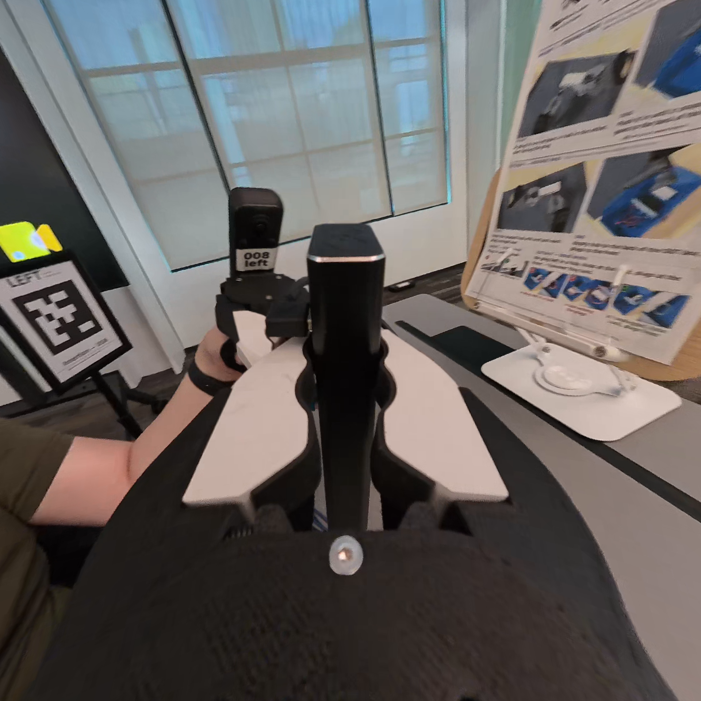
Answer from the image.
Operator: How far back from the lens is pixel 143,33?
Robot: approx. 2.06 m
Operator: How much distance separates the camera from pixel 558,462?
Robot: approx. 0.37 m
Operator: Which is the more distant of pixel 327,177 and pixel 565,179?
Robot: pixel 327,177
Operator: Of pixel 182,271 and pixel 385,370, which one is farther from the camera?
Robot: pixel 182,271
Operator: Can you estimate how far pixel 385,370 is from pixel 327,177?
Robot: approx. 3.20 m
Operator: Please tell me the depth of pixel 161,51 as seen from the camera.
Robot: approx. 2.13 m
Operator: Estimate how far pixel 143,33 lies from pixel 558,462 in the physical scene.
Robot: approx. 3.38 m
